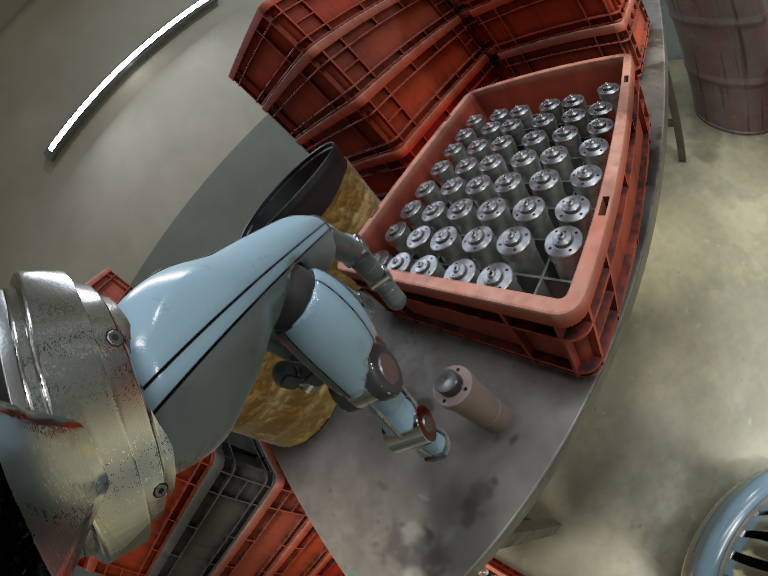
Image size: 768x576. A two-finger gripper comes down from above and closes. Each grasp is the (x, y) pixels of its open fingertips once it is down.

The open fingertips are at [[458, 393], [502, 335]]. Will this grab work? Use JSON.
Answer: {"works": false, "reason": "finger_hits_object"}

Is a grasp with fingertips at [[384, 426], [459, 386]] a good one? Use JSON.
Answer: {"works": false, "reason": "finger_hits_object"}

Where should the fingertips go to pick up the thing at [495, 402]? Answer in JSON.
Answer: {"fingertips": [[444, 424], [487, 368]]}

